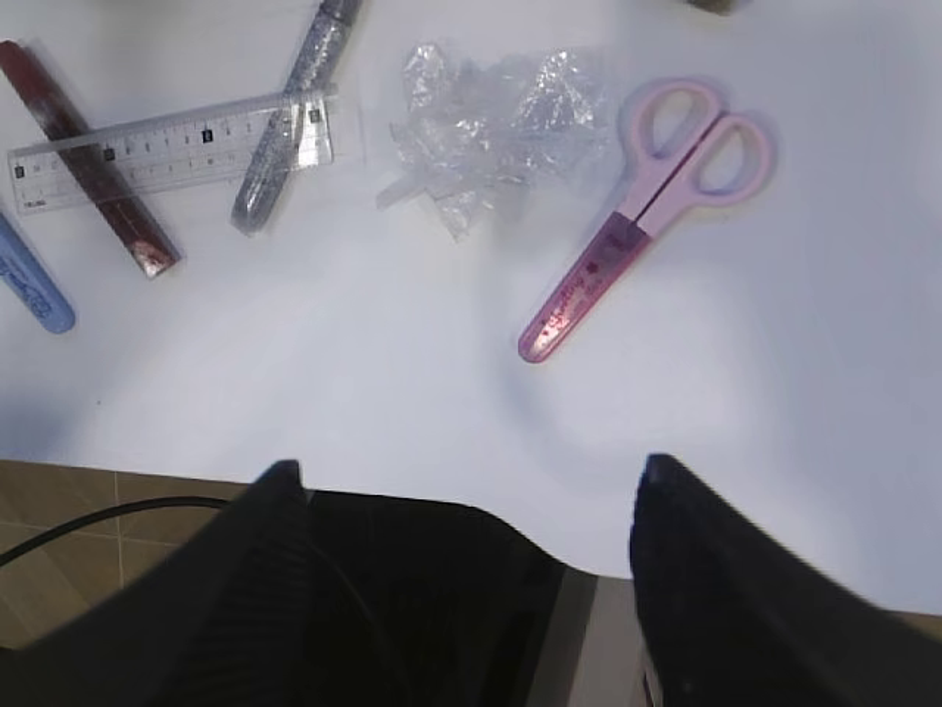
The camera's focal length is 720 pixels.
Which direction should the ruler at pixel (200,146) be nudged, right or left, to bring it sideways toward the scissors at pixel (666,190) in the picture?
Answer:
right
To wedge a folded napkin into the gap between the scissors at pixel (666,190) and the ruler at pixel (200,146), which side of the scissors at pixel (666,190) should it go against, from the camera's view: right or left?
Answer:
left
